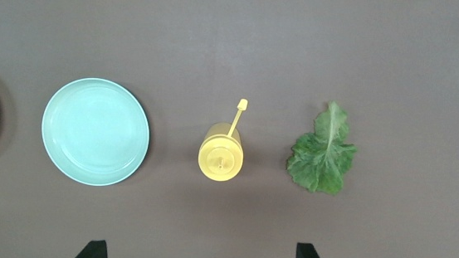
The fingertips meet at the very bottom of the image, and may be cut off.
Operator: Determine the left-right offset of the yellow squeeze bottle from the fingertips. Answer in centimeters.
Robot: Right 0.7 cm
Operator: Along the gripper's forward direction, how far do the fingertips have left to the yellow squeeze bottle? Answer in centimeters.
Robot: ~27.0 cm
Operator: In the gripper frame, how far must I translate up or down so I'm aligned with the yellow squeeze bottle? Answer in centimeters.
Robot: Up 0.8 cm
